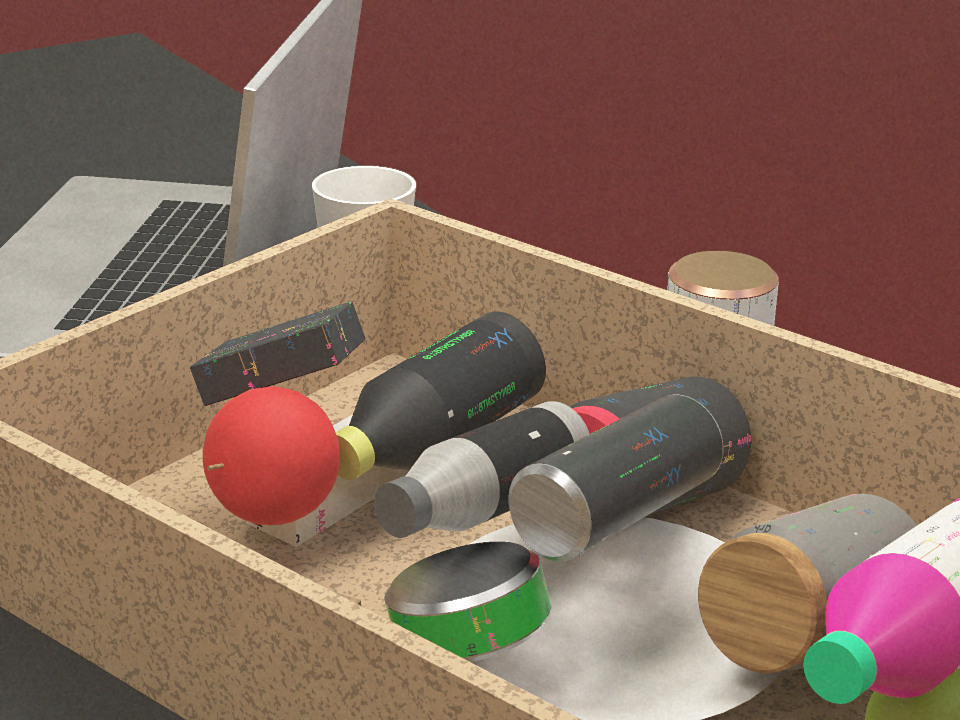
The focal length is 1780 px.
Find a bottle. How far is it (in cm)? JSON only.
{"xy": [474, 471], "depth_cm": 94.8}
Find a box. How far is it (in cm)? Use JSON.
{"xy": [278, 353], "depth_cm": 103.4}
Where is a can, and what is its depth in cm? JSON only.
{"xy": [472, 598], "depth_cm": 90.3}
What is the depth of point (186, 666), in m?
0.921
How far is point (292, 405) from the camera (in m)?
1.017
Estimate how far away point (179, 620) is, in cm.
91.0
